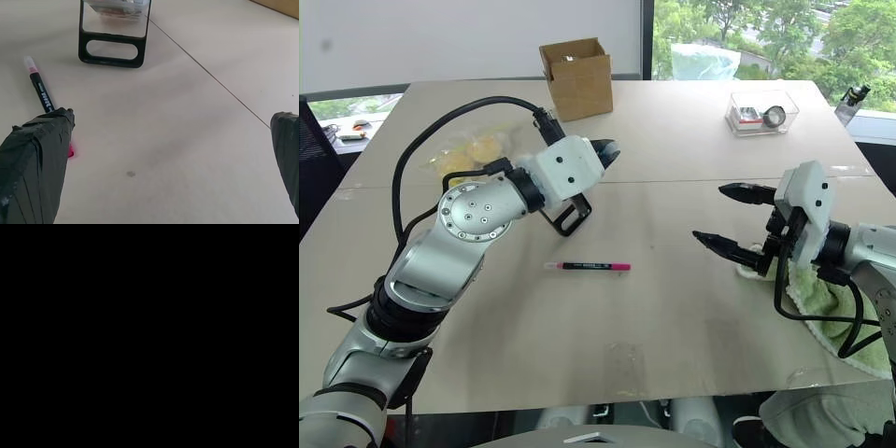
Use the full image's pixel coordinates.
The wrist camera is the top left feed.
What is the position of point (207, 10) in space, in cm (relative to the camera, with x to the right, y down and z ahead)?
(9.0, -16.0, 45.7)

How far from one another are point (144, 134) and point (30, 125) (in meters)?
0.207

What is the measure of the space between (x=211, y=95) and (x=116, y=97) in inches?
4.13

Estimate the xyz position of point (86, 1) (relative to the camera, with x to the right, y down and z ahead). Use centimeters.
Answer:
(-6.3, -11.1, 28.9)

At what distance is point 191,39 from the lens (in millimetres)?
395

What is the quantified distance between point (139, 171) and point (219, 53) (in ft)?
0.670

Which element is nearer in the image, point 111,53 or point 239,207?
point 239,207

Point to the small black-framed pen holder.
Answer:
[115, 19]

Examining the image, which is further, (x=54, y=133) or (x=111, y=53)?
(x=111, y=53)

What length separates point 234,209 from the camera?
0.246 meters

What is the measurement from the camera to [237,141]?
29.2cm

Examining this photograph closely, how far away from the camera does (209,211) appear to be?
0.243 m

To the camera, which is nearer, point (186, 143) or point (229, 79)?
point (186, 143)

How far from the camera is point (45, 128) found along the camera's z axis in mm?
79

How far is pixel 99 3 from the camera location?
294 millimetres

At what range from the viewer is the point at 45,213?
75mm

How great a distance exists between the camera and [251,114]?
318mm
